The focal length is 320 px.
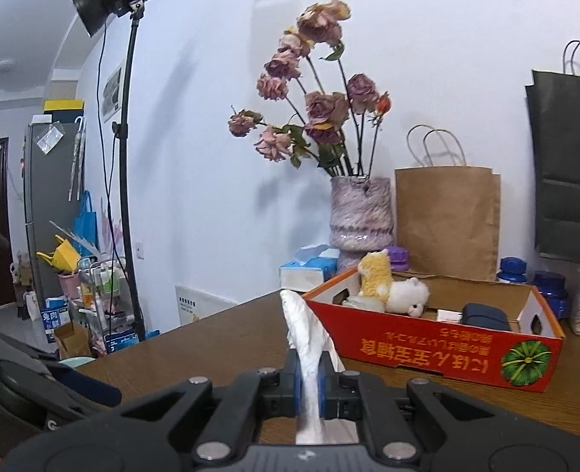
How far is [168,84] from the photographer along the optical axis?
4.001 feet

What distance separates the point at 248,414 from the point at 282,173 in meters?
0.826

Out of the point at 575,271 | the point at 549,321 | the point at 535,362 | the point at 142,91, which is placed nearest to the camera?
the point at 535,362

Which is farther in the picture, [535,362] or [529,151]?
[529,151]

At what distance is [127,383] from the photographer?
1.021 feet

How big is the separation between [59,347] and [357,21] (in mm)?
2249

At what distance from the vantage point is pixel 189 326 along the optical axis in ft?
1.614

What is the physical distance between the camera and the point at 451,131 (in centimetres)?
56.3

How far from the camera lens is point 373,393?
0.253 feet

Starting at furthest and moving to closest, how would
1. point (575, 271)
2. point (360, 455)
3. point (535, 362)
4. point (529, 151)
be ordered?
point (529, 151) → point (575, 271) → point (535, 362) → point (360, 455)

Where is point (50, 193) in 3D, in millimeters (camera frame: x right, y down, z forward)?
(-1932, -422, 2010)

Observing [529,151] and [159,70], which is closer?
[529,151]

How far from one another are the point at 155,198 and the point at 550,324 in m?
1.447

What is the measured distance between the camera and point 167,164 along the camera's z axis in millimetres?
1258

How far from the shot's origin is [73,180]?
2.167m

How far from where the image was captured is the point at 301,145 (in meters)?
0.666

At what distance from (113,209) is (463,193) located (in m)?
1.888

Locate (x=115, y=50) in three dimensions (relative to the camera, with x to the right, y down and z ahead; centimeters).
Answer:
(-119.7, -131.9, 166.1)

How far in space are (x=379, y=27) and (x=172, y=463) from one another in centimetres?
82.7

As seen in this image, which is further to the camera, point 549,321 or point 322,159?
point 322,159

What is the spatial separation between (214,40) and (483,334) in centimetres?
121.0

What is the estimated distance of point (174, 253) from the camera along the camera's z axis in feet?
4.233

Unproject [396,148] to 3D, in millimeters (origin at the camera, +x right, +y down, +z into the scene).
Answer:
(227, -196, 647)
